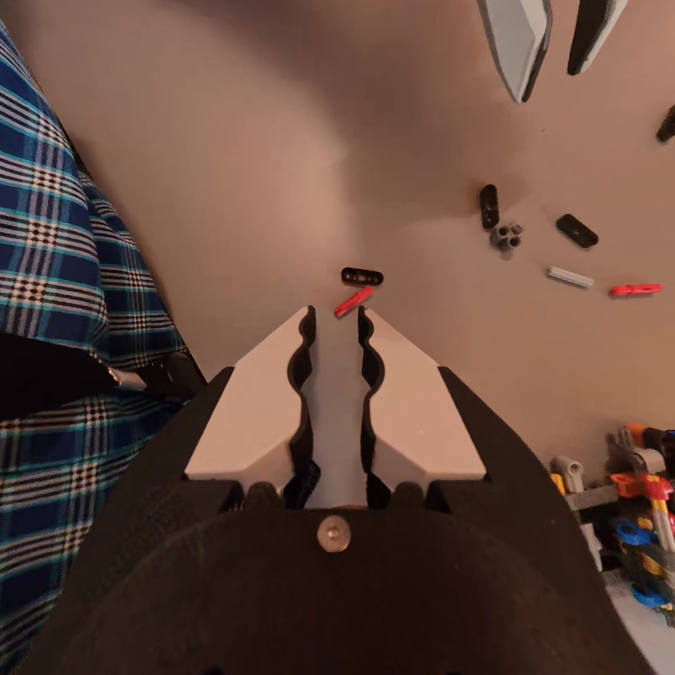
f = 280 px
Estimate the camera's range to the point at column 416, row 340. Round it. Tell me briefly.
Roughly 16 centimetres.

Estimate the camera's range to the point at column 121, row 369. Round it. Tell me briefly.
Roughly 13 centimetres.

Estimate the camera's range to the point at column 37, row 503. Round it. Tell me briefly.
Roughly 9 centimetres.

Estimate the camera's range to the point at column 413, row 381. Round it. Tell me briefly.
Roughly 9 centimetres.

Estimate the camera's range to the point at column 321, row 354. Round it. Tell me briefly.
Roughly 16 centimetres.

Estimate the camera's range to the point at column 656, row 623. Round it. Tell me briefly.
Roughly 15 centimetres.

Tell me the distance from the camera to the point at column 595, row 528. Round it. Tell me briefly.
It's roughly 14 centimetres from the lens.

